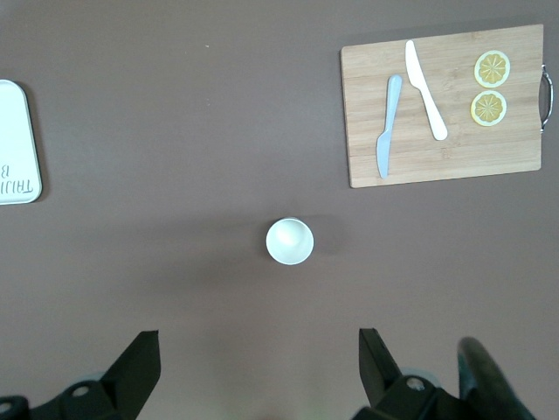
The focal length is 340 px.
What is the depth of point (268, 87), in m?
0.595
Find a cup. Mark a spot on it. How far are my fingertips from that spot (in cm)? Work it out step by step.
Where the fingertips would meet: pixel (259, 334), depth ≈ 16.4 cm
Cup: pixel (290, 241), depth ≈ 60.2 cm
Ahead = object depth - fingertip depth = 60.2 - 16.4 = 43.8 cm
Right of the fingertips ≈ 2.7 cm
Down from the fingertips ≈ -0.7 cm
Distance = √(ahead² + right² + down²) = √(43.8² + 2.7² + (-0.7)²) = 43.9 cm
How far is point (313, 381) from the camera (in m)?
0.670
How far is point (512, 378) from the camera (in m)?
0.656
